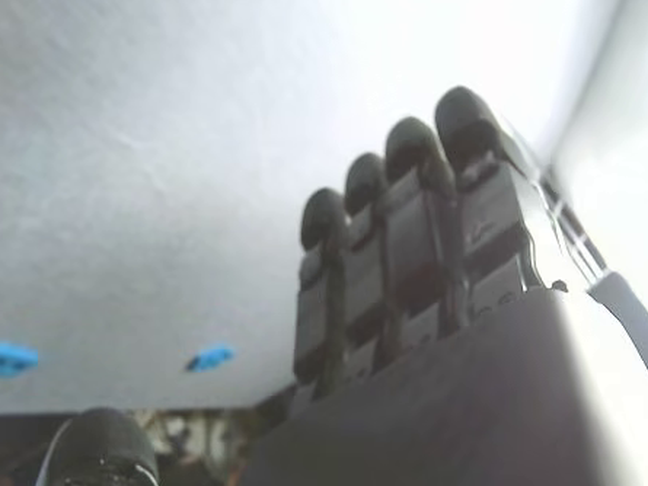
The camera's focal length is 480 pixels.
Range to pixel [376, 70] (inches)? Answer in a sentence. That's 11.8 inches.
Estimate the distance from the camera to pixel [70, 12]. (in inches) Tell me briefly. Close to 7.3 inches.
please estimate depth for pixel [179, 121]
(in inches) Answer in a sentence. Pixel [179, 121] sits about 10.0 inches away.
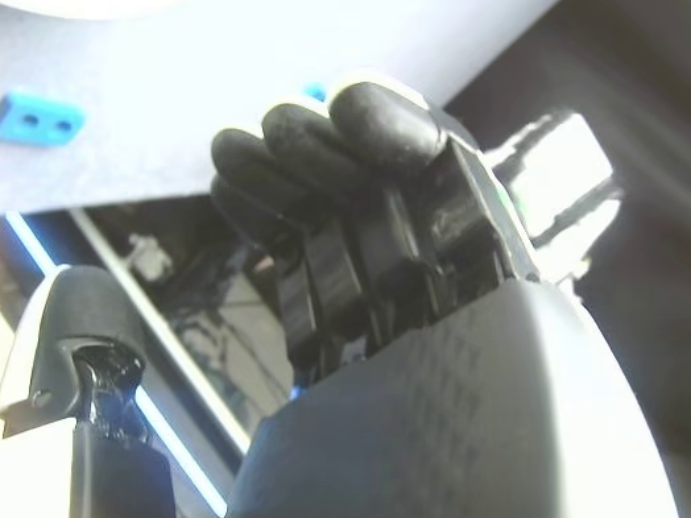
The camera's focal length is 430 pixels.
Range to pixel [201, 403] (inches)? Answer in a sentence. That's 21.9 inches.
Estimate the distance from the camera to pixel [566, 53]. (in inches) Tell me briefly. Close to 25.2 inches.
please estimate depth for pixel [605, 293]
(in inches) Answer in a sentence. Pixel [605, 293] sits about 25.7 inches away.
